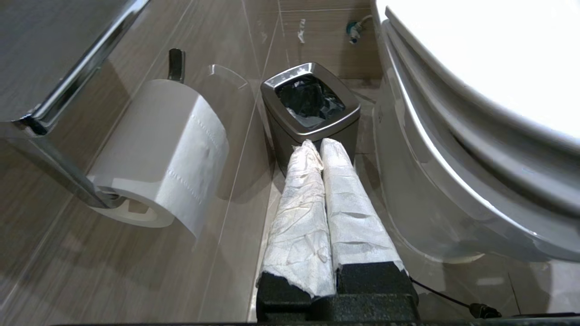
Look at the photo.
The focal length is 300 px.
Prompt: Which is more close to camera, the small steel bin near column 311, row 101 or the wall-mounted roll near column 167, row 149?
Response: the wall-mounted roll

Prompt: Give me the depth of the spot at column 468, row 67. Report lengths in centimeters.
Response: about 43.4 centimeters

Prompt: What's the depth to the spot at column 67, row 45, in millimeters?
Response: about 110 millimeters

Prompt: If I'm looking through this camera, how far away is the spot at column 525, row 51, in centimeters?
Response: about 44.1 centimeters

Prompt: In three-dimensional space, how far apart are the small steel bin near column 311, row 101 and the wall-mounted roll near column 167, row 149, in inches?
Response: about 21.8 inches

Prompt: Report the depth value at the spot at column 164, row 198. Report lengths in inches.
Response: about 7.5 inches

